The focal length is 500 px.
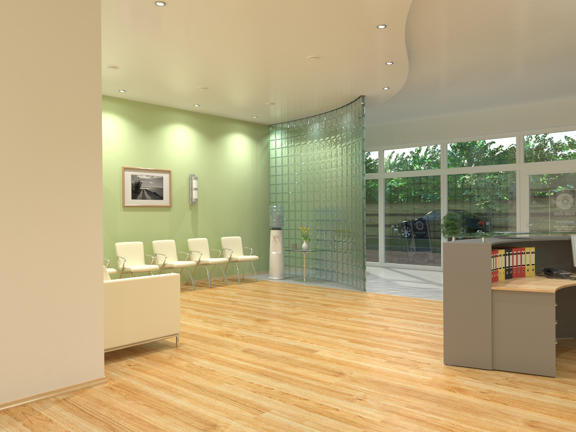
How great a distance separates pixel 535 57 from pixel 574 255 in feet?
11.0

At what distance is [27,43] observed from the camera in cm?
357

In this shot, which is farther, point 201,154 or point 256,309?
point 201,154

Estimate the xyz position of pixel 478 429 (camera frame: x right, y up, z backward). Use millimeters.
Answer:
(1176, -1318, -3080)

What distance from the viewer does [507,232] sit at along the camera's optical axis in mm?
4964

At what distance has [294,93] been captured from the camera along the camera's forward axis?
8306 mm

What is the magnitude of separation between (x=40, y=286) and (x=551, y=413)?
3660 millimetres

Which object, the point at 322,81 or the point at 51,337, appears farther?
the point at 322,81

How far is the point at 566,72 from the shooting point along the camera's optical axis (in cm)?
775

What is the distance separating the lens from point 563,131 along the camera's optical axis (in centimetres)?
970

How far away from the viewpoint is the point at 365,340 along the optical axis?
525 centimetres

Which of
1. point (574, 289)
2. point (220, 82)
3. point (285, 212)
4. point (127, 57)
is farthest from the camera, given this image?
point (285, 212)

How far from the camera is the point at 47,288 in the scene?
3.67m

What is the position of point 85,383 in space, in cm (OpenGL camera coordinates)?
(-157, -130, -387)

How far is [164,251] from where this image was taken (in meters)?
9.00

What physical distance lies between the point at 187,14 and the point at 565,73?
19.9 feet

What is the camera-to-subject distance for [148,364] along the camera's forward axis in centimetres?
446

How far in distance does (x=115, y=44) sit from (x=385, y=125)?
7695 mm

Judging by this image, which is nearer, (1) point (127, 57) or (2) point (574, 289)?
(2) point (574, 289)

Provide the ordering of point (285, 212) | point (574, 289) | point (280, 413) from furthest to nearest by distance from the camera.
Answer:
1. point (285, 212)
2. point (574, 289)
3. point (280, 413)

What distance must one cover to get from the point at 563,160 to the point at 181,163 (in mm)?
7404

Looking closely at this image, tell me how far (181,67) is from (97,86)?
3011 millimetres

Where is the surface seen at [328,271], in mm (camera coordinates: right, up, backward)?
(799, -1112, -9914)
